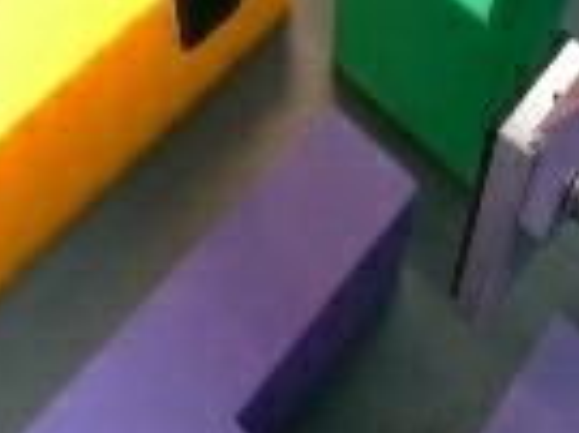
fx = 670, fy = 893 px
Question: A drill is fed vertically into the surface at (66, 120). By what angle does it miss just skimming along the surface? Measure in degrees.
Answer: 0 deg

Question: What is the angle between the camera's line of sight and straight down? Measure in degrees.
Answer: 37 deg

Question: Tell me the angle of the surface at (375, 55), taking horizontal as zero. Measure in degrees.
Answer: 90 deg

